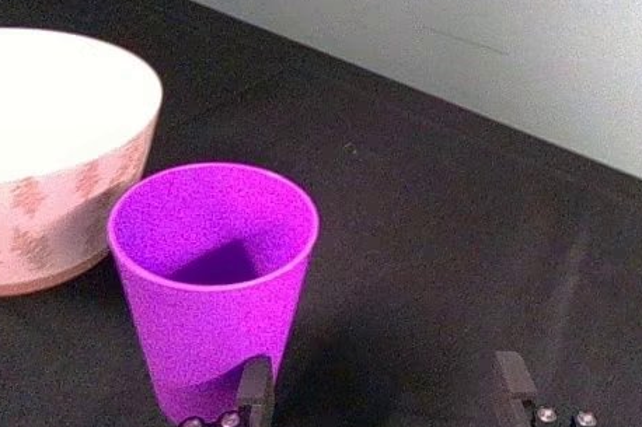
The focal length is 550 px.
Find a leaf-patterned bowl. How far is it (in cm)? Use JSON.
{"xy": [25, 126], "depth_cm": 29.2}
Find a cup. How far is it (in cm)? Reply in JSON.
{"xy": [212, 240], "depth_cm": 21.5}
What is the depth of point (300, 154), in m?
0.367
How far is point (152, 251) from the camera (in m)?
0.199
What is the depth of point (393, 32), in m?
0.792
